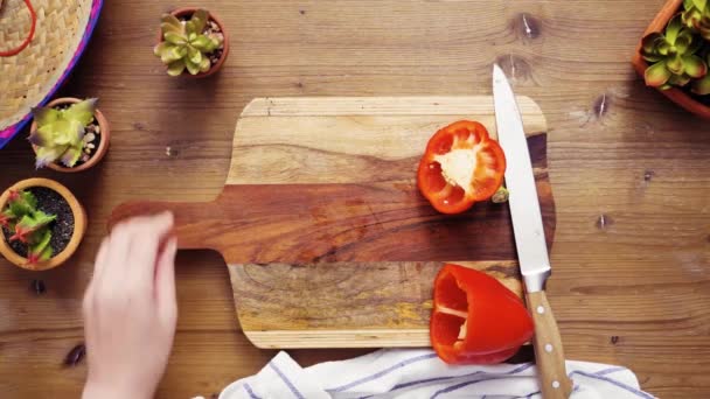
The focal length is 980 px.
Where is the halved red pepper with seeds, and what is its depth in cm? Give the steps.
Location: (477, 317)
Endpoints: (434, 284), (516, 351)
Size in pixels = sqrt((516 - 434)^2 + (351 - 284)^2) = 106 px
Actual size ≈ 9.2 cm
Distance = focal length * actual size / size in pixels = 980 * 9.2 / 106 = 85.1 cm
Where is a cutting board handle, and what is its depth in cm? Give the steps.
Location: (185, 219)
Endpoints: (115, 209), (215, 226)
Size in pixels = sqrt((215 - 115)^2 + (226 - 209)^2) = 101 px
Actual size ≈ 9.3 cm
Distance = focal length * actual size / size in pixels = 980 * 9.3 / 101 = 90.2 cm
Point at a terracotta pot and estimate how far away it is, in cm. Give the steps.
Location: (96, 153)
Endpoints: (63, 97), (94, 166)
Size in pixels = sqrt((94 - 63)^2 + (166 - 97)^2) = 76 px
Actual size ≈ 6.8 cm
Distance = focal length * actual size / size in pixels = 980 * 6.8 / 76 = 87.7 cm
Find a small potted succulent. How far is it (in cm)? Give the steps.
Location: (69, 134)
Endpoints: (29, 140), (109, 130)
Size in pixels = sqrt((109 - 29)^2 + (140 - 130)^2) = 81 px
Actual size ≈ 7.0 cm
Distance = focal length * actual size / size in pixels = 980 * 7.0 / 81 = 84.7 cm
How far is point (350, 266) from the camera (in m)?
0.894
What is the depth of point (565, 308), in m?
0.917
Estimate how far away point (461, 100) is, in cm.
89.3
